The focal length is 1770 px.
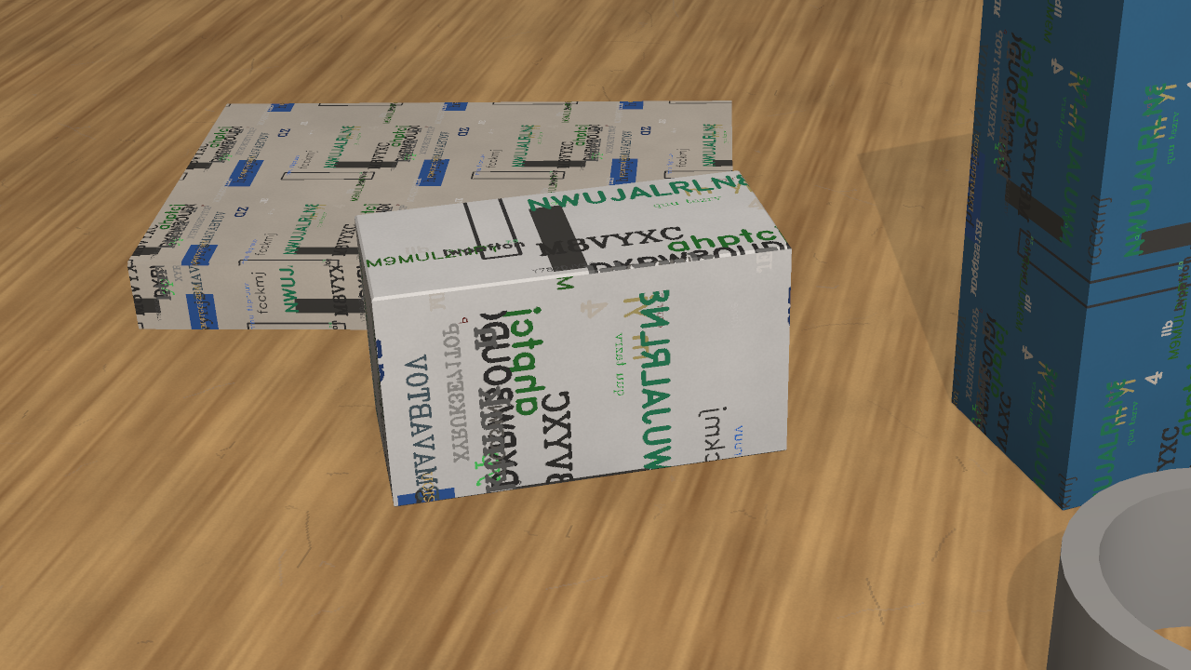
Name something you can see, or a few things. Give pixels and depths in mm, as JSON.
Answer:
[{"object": "box", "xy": [575, 334], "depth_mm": 547}]

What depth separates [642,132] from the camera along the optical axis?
29.47 inches

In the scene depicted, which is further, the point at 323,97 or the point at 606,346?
the point at 323,97

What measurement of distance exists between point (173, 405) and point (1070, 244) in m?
0.311

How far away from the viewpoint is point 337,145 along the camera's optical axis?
747 millimetres

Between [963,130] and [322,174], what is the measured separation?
0.294 metres

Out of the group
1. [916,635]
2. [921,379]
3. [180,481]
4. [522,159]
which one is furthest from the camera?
[522,159]

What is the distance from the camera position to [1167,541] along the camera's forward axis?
1.592 feet

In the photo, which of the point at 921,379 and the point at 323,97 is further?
the point at 323,97

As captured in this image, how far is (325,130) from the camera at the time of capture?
29.97 inches

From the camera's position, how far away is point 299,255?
2.162ft

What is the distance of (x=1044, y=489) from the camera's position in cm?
55.9

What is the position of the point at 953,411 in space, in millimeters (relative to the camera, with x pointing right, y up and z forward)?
(122, -26, 603)

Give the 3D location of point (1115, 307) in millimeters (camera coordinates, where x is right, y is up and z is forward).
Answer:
(152, 8, 518)

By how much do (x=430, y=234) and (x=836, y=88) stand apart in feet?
1.152

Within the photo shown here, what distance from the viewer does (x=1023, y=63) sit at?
52.2 centimetres

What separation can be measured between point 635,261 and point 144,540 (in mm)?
176

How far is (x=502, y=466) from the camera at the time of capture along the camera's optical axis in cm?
56.5
